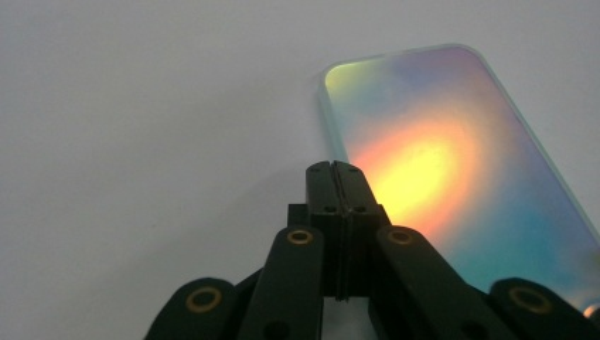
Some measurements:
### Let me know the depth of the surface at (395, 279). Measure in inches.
2.4 in

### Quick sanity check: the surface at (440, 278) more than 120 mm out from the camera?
no

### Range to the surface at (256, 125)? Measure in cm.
13.1 cm

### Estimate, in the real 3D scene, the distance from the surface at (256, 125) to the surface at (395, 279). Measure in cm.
9.0 cm

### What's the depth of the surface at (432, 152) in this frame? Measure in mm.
125 mm

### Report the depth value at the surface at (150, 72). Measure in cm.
14.6 cm

